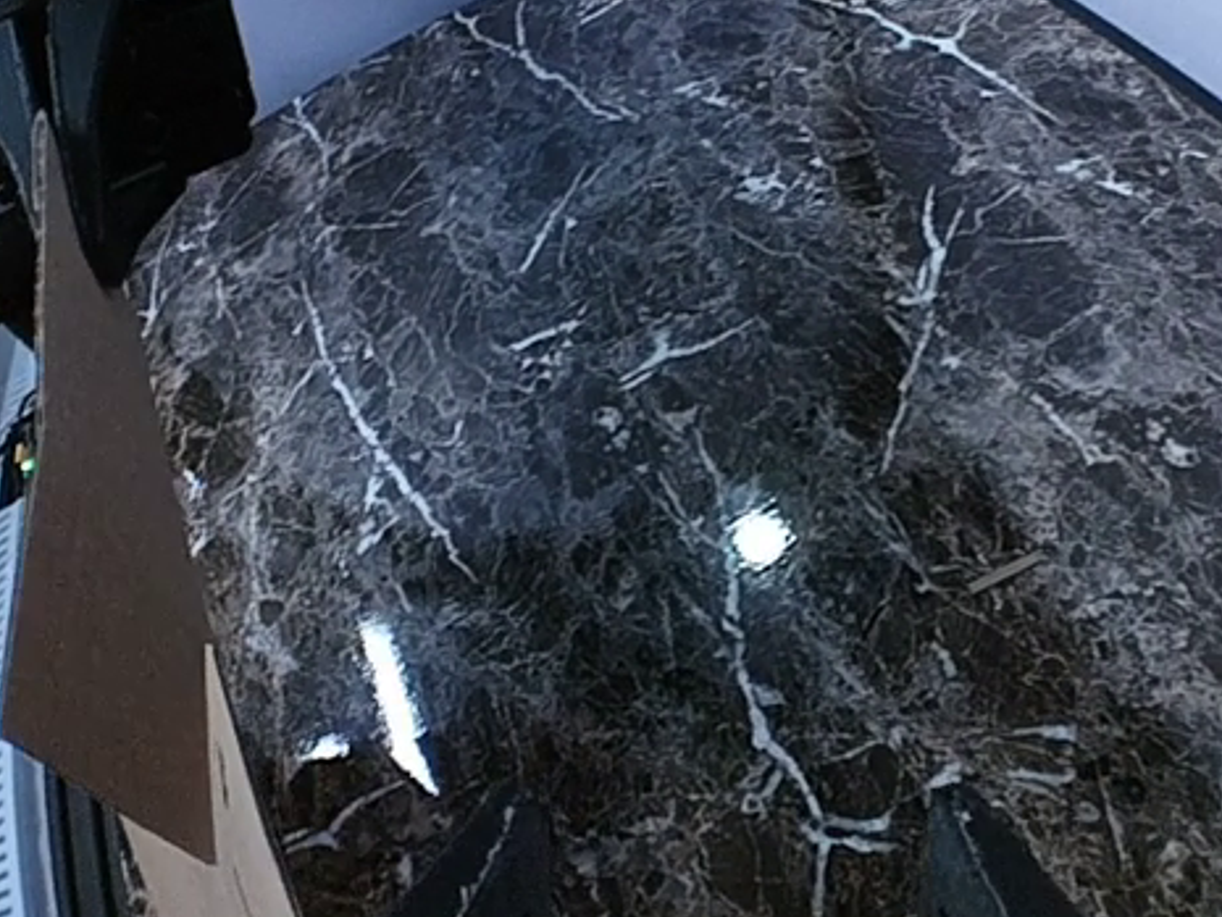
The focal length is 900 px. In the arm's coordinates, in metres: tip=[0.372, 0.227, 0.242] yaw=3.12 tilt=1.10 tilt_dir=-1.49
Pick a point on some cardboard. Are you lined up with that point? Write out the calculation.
Cardboard: at (109, 702)
Going straight down, the gripper lands at: (876, 910)
Error right in the picture ~ -0.083 m
Error up in the picture ~ 0.007 m
Picture right, in the arm's axes = (cos(yaw), sin(yaw)) = (cos(3.12), sin(3.12)) = (-1.000, 0.022)
Picture up, in the arm's axes = (-sin(yaw), cos(yaw)) = (-0.022, -1.000)
Move = error right * picture right + error up * picture up = -0.083 * (-1.000, 0.022) + 0.007 * (-0.022, -1.000) = (0.083, -0.009) m
New position = tip + move = (0.372, 0.227) + (0.083, -0.009) = (0.455, 0.218) m
Length of the move = sqrt(0.083**2 + (-0.009)**2) = 0.083 m
Lined up (within 0.02 m)? 0.083 >= 0.02, so no
